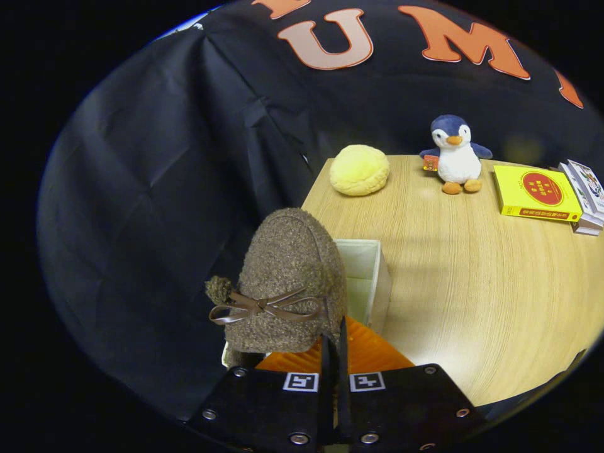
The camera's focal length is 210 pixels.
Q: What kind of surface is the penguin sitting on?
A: A light wooden tabletop
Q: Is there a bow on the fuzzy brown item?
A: Yes, there is a brown bow on it.
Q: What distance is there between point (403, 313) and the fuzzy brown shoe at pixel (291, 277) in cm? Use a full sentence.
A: Going straight from point (403, 313) to the fuzzy brown shoe at pixel (291, 277) covers 31.0 centimetres.
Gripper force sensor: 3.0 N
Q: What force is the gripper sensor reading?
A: The gripper force sensor reads 3.0 N.
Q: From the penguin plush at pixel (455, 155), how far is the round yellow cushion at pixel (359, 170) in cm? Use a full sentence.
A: A straight line from the penguin plush at pixel (455, 155) to the round yellow cushion at pixel (359, 170) would be 25.1 centimetres long.
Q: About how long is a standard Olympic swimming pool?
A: 50 meters
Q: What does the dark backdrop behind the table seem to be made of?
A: Black fabric
